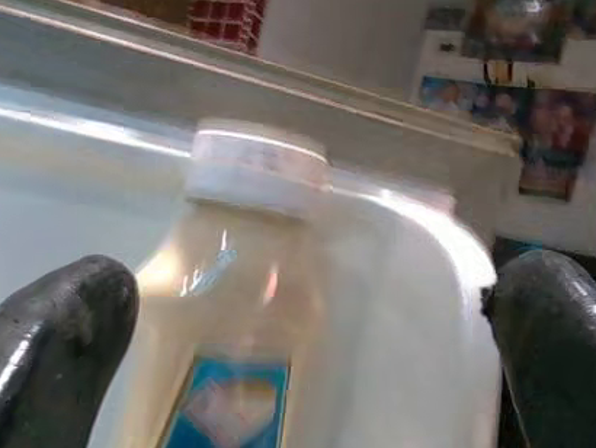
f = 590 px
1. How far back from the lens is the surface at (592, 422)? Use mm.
75
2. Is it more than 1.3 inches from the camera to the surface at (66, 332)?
Yes.
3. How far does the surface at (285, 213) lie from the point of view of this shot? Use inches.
5.7
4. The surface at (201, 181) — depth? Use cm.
14.1
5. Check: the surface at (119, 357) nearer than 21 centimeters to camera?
Yes.
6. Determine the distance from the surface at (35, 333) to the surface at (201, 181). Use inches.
3.0
